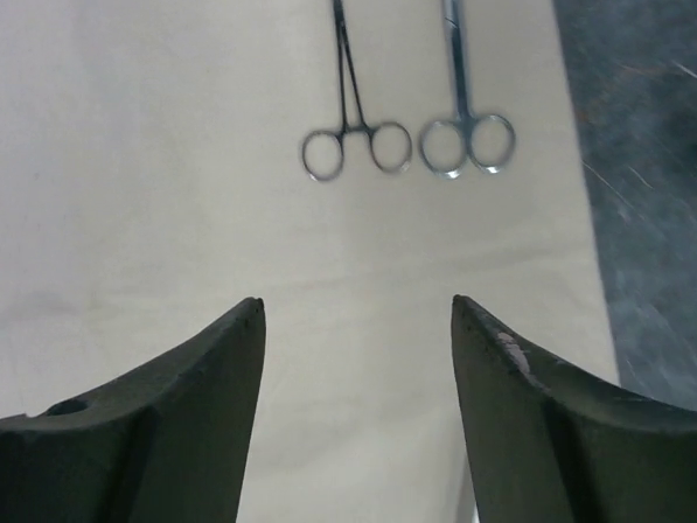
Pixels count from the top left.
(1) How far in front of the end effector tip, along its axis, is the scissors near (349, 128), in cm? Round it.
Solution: 15
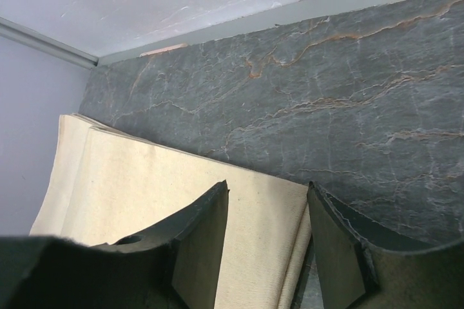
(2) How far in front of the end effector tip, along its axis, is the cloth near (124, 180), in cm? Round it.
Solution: 8
